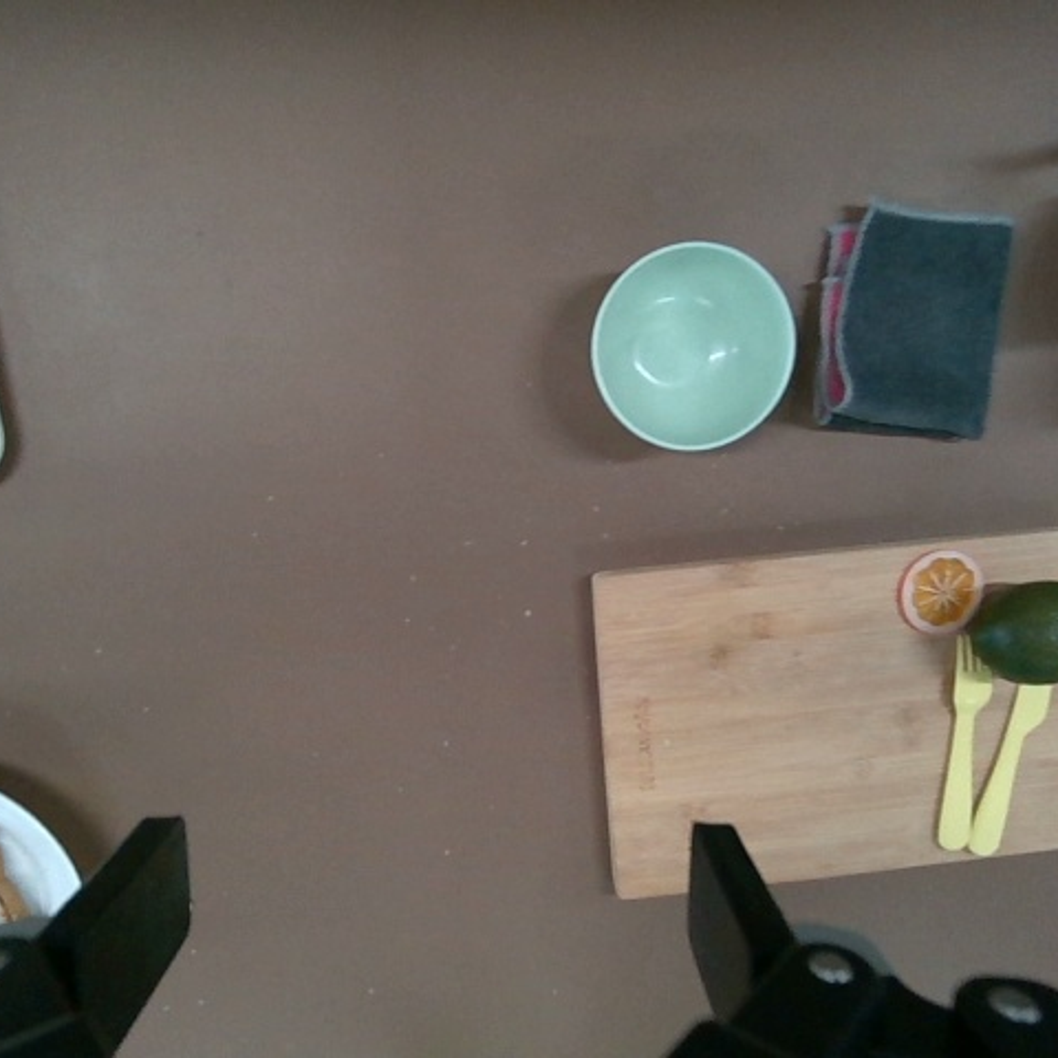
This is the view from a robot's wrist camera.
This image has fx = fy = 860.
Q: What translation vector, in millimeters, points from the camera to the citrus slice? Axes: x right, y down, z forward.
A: (291, 35, 563)
